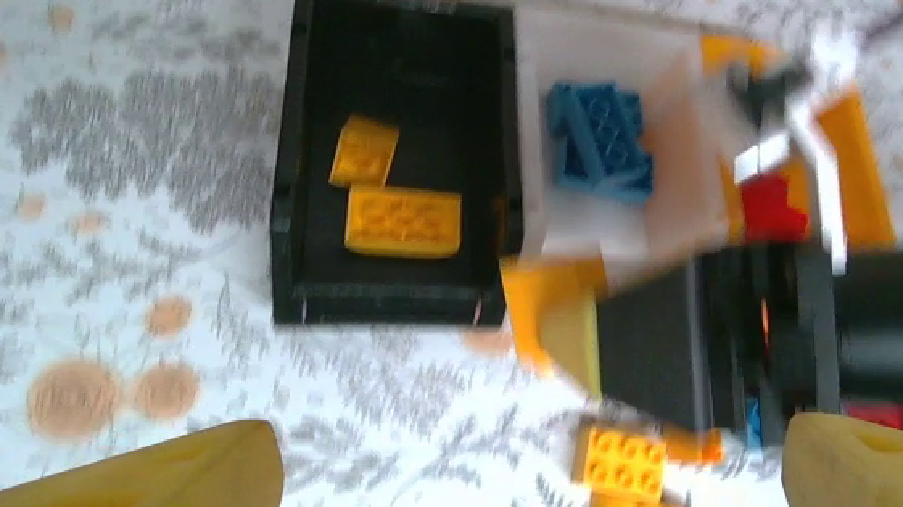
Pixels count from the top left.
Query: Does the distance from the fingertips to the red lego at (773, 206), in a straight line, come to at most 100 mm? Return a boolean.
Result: False
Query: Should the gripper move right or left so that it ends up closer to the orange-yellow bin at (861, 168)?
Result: Right.
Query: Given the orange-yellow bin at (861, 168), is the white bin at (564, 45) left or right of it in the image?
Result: Left.
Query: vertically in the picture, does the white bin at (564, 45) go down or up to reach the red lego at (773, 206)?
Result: Down.
